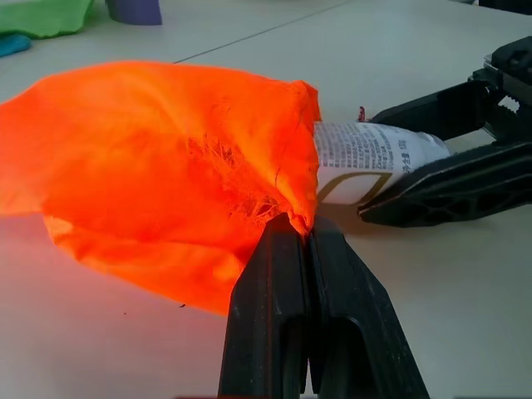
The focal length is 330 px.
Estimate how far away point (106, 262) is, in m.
0.125
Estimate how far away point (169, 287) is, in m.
0.120
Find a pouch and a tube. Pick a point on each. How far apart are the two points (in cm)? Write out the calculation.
Pouch: at (149, 158), depth ~ 12.1 cm
Tube: at (365, 158), depth ~ 13.0 cm
Gap across the image ~ 8.2 cm
Depth gap = 13.0 - 12.1 = 0.9 cm
Distance = sqrt(gap across the image**2 + depth gap**2) = sqrt(8.2**2 + 0.9**2) = 8.2 cm
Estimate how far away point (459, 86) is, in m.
0.160
